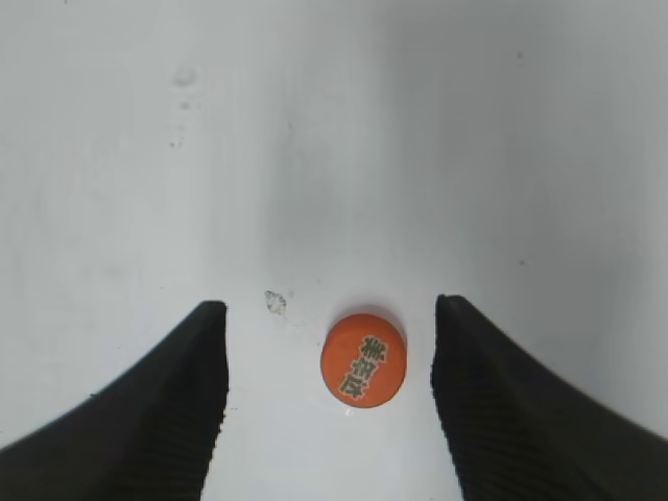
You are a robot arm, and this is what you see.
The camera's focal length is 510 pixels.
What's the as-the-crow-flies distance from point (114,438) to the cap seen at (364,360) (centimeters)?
Approximately 10.6 centimeters.

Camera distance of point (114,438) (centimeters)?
It's roughly 6.8 centimeters from the lens.

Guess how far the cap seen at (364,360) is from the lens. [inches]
I'd estimate 6.5 inches.

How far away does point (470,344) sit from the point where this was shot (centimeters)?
9.4 centimeters from the camera.

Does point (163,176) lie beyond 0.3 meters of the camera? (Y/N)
N

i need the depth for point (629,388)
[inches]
About 6.7 inches from the camera.

